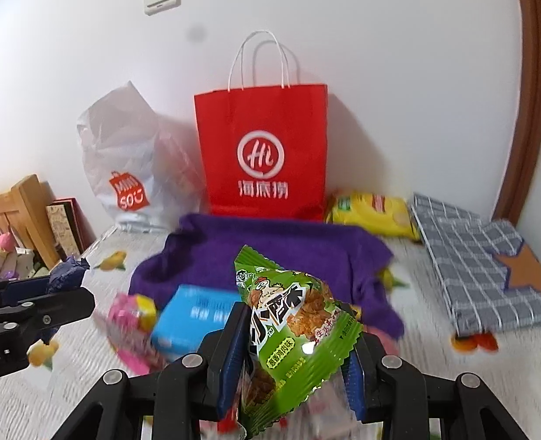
### From where this photo was taken, how far away is the spot at pixel (262, 213)? A rough figure will do.
Around 0.51 meters.

### Let me check the distance from the spot at pixel (315, 244) to the spot at pixel (343, 197). A rough figure will do.
Around 0.13 meters.

### What's the spatial distance between the spot at pixel (429, 226) and the spot at pixel (94, 363)? A rough figure will do.
Around 0.57 meters.

### Camera-to-spot at pixel (343, 197) range? A rough figure will do.
Around 0.53 meters.

### Kindly provide the distance between the spot at pixel (262, 213) and the spot at pixel (310, 102). A rough figure will do.
Around 0.22 meters.

### In terms of depth, which comes first from the camera: the spot at pixel (310, 102) or the spot at pixel (315, 244)?
The spot at pixel (310, 102).

